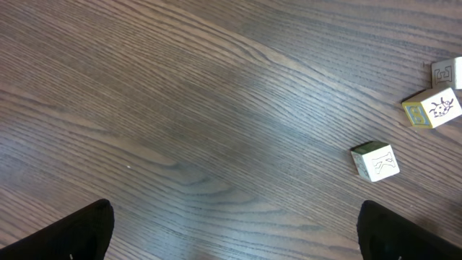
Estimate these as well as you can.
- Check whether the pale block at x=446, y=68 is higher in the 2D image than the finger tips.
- yes
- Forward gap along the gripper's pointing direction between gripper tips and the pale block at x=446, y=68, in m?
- 0.165 meters
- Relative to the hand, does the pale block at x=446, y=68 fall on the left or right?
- right
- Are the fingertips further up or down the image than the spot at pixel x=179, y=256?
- up
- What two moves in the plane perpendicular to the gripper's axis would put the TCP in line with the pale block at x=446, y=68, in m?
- 0.214 meters right, then 0.025 meters up
